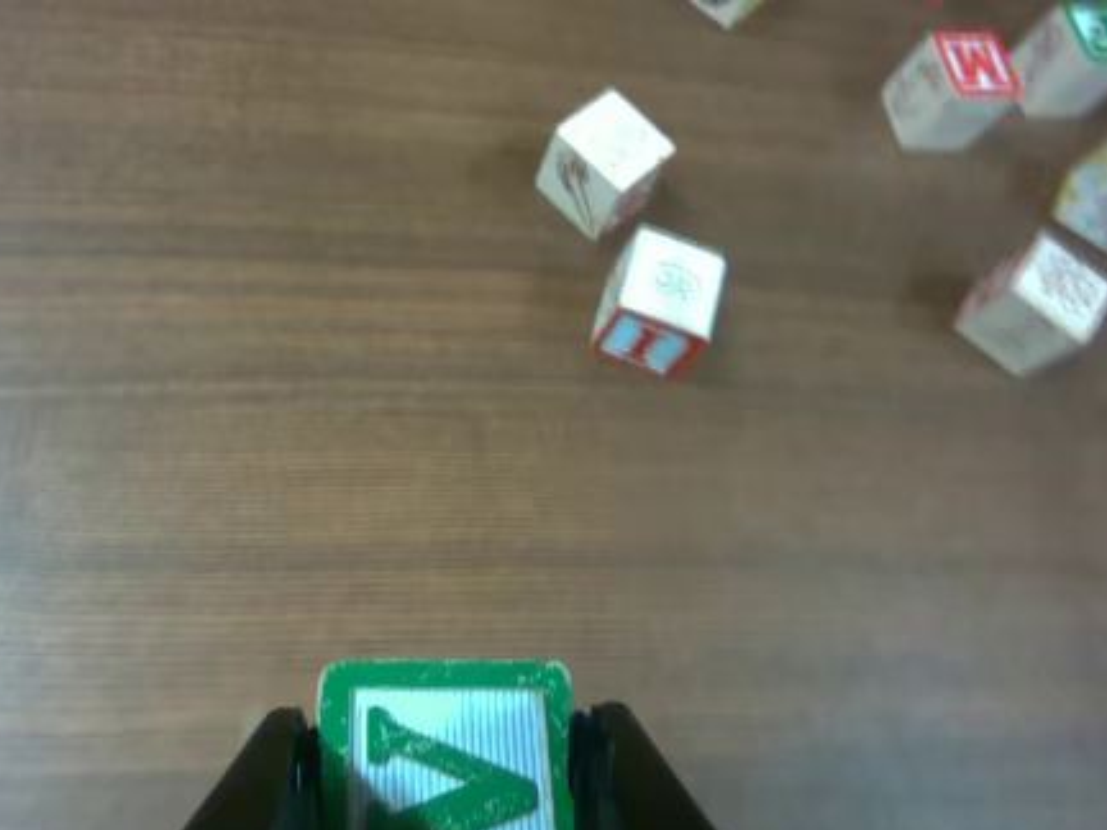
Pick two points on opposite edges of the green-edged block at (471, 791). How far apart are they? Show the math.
Physical size ~ 2.5 cm
Opposite edges: (326, 791), (567, 791)
Size in pixels = 567 - 326 = 241 px
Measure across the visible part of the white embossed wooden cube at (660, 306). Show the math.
Physical size ~ 4.0 cm
Opposite edges: (639, 364), (684, 242)
Size in pixels = sqrt((684 - 639)**2 + (364 - 242)**2) = 130 px
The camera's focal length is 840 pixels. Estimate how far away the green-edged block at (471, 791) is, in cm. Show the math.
Depth = focal length * physical size / size in pixels = 840 * 2.5 / 241 = 8.7 cm
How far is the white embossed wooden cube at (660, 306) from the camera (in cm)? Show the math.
Depth = focal length * physical size / size in pixels = 840 * 4.0 / 130 = 25.8 cm
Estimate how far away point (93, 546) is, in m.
0.230
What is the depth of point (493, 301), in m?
0.277
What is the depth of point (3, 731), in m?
0.211
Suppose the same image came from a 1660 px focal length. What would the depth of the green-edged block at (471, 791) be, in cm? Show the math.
Depth = focal length * physical size / size in pixels = 1660 * 2.5 / 241 = 17.2 cm
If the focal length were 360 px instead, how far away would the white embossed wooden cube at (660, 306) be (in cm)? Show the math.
Depth = focal length * physical size / size in pixels = 360 * 4.0 / 130 = 11.1 cm
